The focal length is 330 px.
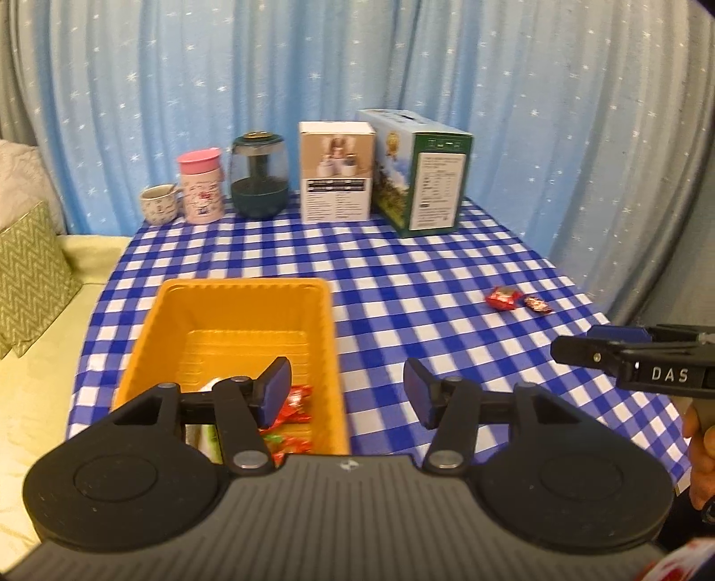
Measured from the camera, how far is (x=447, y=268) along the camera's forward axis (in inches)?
21.56

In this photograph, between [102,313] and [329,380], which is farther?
[102,313]

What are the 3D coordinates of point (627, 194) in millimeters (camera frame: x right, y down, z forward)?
(960, -304, 813)

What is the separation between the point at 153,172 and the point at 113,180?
8.24 inches

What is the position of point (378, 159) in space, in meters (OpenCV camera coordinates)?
(0.061, -0.252, 0.648)

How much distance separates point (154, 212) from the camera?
1.966 feet

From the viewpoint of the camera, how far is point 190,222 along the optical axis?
0.63 m

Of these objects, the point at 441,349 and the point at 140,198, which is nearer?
the point at 441,349

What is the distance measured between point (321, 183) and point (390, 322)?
0.31m

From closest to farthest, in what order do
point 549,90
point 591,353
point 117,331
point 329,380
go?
point 591,353, point 329,380, point 117,331, point 549,90

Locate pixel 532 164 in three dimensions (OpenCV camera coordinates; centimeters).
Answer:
(55.7, -35.6, 85.2)

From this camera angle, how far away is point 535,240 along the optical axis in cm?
104.9

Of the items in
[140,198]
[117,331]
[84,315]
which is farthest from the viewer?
[84,315]

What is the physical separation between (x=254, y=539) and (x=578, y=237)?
1262 millimetres

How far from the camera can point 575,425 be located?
2.45 inches

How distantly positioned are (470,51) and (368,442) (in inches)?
35.96

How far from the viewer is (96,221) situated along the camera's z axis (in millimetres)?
987

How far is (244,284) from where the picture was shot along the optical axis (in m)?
0.39

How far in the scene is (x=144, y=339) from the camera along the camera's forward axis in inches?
11.90

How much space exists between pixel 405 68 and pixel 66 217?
51.55 inches

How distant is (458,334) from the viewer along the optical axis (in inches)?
16.98

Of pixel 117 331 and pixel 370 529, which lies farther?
pixel 117 331

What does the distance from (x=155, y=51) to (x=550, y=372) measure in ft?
3.80
